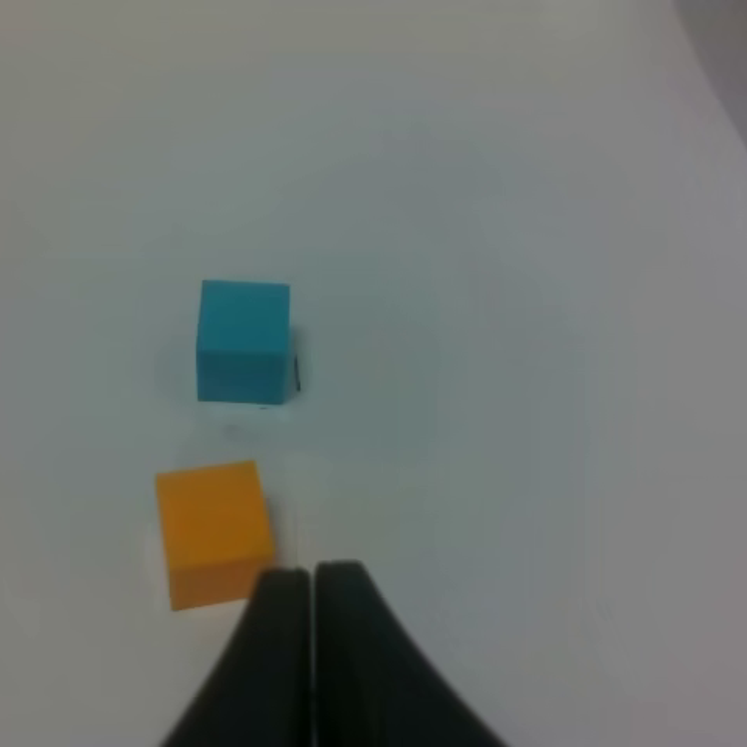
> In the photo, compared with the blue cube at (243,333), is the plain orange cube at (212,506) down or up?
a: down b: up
a
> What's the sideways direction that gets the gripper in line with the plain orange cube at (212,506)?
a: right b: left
b
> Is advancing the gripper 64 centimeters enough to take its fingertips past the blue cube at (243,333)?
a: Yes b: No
a
